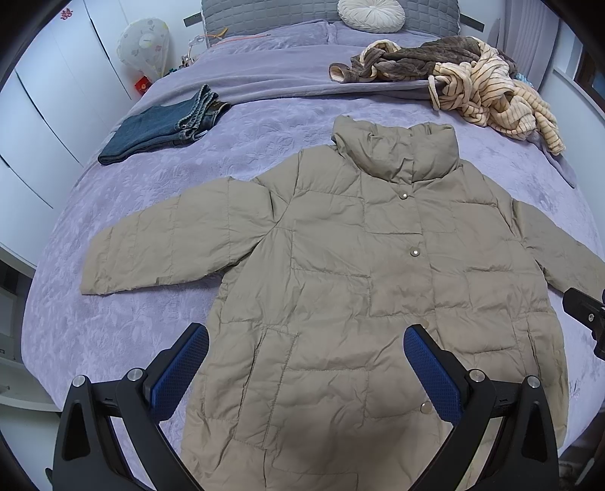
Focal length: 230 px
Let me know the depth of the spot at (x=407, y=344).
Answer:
~105 millimetres
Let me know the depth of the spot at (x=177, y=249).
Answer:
~310 millimetres
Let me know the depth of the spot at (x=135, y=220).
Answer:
~356 millimetres
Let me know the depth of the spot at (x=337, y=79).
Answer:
~533 millimetres
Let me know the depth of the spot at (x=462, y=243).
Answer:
~291 millimetres
